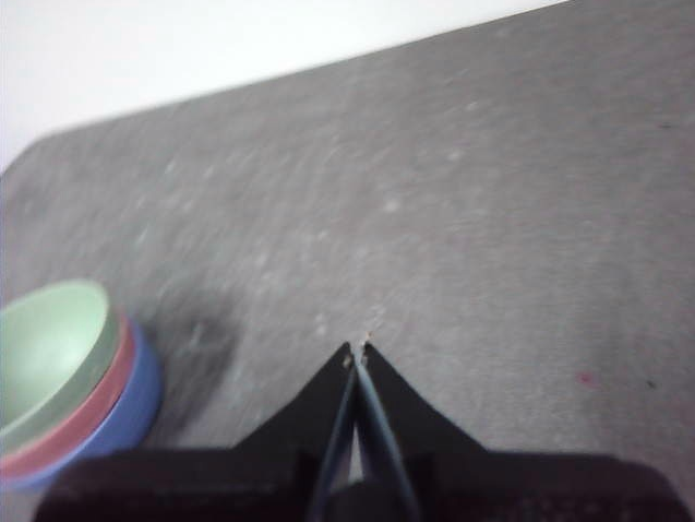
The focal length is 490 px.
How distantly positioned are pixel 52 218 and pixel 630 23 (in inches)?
30.52

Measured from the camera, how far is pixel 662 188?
15.27 inches

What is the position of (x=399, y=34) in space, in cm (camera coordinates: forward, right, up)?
(69.6, 7.4, 32.0)

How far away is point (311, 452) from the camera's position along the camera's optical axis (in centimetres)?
7.2

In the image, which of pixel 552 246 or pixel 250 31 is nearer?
pixel 552 246

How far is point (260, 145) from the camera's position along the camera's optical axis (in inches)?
25.44

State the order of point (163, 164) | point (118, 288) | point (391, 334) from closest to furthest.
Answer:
1. point (391, 334)
2. point (118, 288)
3. point (163, 164)

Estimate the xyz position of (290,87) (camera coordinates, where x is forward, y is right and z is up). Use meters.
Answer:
(0.726, -0.083, 0.255)

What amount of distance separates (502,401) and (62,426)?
11.00 inches

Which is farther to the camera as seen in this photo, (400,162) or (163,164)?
(163,164)

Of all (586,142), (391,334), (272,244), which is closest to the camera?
(391,334)

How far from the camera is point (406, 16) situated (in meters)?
0.676

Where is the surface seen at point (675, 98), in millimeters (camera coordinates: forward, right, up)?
(447, 302, 149)

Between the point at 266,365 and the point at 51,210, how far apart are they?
501 mm

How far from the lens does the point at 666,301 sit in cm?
32.8

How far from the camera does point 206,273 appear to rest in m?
0.513

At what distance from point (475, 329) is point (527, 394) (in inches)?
2.42

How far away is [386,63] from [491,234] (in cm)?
36.5

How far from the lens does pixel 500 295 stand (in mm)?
376

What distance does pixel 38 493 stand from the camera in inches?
16.00

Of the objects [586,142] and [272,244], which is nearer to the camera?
[586,142]

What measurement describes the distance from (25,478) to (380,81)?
56.2 cm

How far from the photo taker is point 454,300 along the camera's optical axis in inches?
15.25
